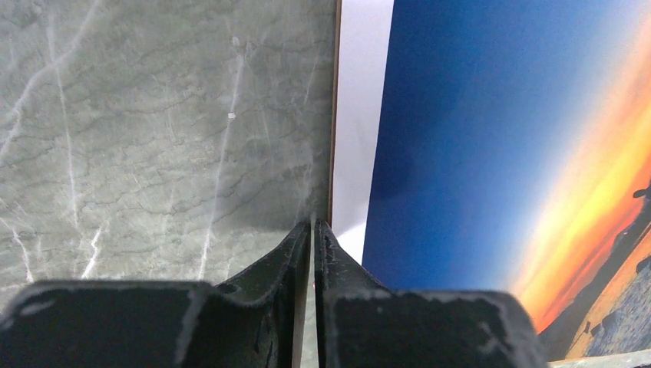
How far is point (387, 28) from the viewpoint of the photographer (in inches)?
4.29

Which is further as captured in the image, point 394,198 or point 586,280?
point 586,280

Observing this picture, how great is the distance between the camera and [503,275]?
0.619 feet

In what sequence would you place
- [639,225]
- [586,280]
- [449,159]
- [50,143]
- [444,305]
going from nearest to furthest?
[444,305]
[50,143]
[449,159]
[639,225]
[586,280]

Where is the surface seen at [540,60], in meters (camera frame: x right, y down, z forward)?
(0.081, -0.047, 0.122)

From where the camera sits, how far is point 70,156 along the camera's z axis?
0.12 metres

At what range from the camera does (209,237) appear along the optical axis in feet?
0.48

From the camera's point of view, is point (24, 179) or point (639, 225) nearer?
point (24, 179)

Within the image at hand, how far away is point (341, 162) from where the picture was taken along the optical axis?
0.13 meters

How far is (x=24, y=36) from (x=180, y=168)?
0.06m

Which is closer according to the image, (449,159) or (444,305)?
(444,305)

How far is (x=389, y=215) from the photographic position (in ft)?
0.50

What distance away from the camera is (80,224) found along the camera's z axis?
132mm

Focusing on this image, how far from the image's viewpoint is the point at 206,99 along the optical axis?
11.4 centimetres

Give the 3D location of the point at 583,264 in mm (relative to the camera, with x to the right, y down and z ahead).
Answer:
(155, 47, 196)

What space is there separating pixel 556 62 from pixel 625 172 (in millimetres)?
82

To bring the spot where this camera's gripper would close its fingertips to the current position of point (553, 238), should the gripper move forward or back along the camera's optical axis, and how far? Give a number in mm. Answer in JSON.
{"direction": "forward", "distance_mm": 30}

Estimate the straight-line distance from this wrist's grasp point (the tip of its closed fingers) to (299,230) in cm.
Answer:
2.4

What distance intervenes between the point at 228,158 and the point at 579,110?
14.5 centimetres

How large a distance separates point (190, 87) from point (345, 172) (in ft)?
0.22

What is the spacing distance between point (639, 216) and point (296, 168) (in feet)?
0.63

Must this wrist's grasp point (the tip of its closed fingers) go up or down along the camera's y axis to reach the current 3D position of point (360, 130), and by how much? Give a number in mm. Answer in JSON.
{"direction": "up", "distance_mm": 39}

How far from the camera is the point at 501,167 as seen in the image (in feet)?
0.48

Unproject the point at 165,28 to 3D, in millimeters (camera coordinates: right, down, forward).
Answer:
(-49, -48, 100)

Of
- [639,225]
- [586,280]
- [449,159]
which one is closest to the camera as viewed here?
[449,159]

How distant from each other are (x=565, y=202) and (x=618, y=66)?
6.7 cm

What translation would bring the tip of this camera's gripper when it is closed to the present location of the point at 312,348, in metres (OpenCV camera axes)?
(-0.002, 0.083, 0.055)
